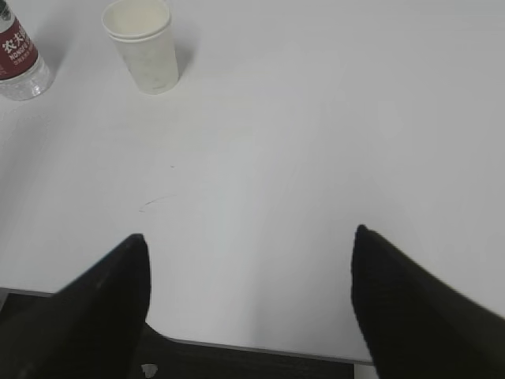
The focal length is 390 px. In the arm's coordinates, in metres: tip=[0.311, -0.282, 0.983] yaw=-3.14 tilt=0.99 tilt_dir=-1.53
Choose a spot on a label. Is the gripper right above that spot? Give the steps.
Label: at (18, 50)
Going straight down, the gripper lands at: (263, 358)
Offset right in the picture ≈ -0.263 m
Offset up in the picture ≈ 0.308 m
Picture right, in the arm's axes = (cos(yaw), sin(yaw)) = (cos(-3.14), sin(-3.14)) = (-1.000, -0.002)
Picture up, in the arm's axes = (-sin(yaw), cos(yaw)) = (0.002, -1.000)
Move = offset right * picture right + offset up * picture up = -0.263 * (-1.000, -0.002) + 0.308 * (0.002, -1.000) = (0.264, -0.307) m
Target = tip + move = (0.311, -0.282) + (0.264, -0.307) = (0.575, -0.589) m
Distance to move = sqrt(0.264^2 + (-0.307)^2) = 0.405 m
Lined up (within 0.02 m)? 0.405 >= 0.02, so no
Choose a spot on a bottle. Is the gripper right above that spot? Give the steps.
Bottle: at (25, 74)
Going straight down, the gripper lands at: (263, 358)
Offset right in the picture ≈ -0.267 m
Offset up in the picture ≈ 0.301 m
Picture right, in the arm's axes = (cos(yaw), sin(yaw)) = (cos(-3.14), sin(-3.14)) = (-1.000, -0.002)
Picture up, in the arm's axes = (-sin(yaw), cos(yaw)) = (0.002, -1.000)
Move = offset right * picture right + offset up * picture up = -0.267 * (-1.000, -0.002) + 0.301 * (0.002, -1.000) = (0.268, -0.300) m
Target = tip + move = (0.311, -0.282) + (0.268, -0.300) = (0.579, -0.582) m
Distance to move = sqrt(0.268^2 + (-0.300)^2) = 0.402 m
Lined up (within 0.02 m)? 0.402 >= 0.02, so no
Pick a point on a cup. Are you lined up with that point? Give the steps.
Cup: at (136, 24)
Going straight down, the gripper lands at: (263, 358)
Offset right in the picture ≈ -0.134 m
Offset up in the picture ≈ 0.342 m
Picture right, in the arm's axes = (cos(yaw), sin(yaw)) = (cos(-3.14), sin(-3.14)) = (-1.000, -0.002)
Picture up, in the arm's axes = (-sin(yaw), cos(yaw)) = (0.002, -1.000)
Move = offset right * picture right + offset up * picture up = -0.134 * (-1.000, -0.002) + 0.342 * (0.002, -1.000) = (0.135, -0.342) m
Target = tip + move = (0.311, -0.282) + (0.135, -0.342) = (0.446, -0.624) m
Distance to move = sqrt(0.135^2 + (-0.342)^2) = 0.368 m
Lined up (within 0.02 m)? 0.368 >= 0.02, so no
